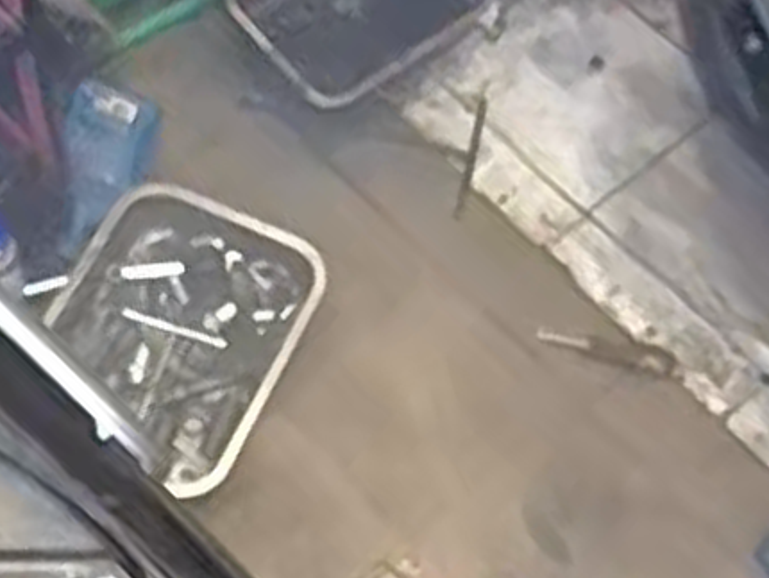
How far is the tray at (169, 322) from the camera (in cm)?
158.4
